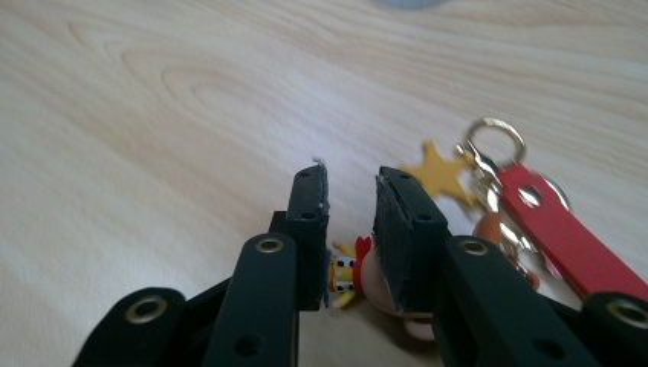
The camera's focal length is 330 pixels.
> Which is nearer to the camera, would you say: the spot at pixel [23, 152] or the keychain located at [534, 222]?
The keychain located at [534, 222].
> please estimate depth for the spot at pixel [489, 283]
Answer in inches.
2.4 inches.
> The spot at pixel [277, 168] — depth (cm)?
14.0 centimeters.
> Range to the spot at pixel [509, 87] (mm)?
148 millimeters.
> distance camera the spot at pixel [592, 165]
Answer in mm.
130 millimeters.
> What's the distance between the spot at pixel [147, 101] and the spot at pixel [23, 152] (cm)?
6.0 centimeters.
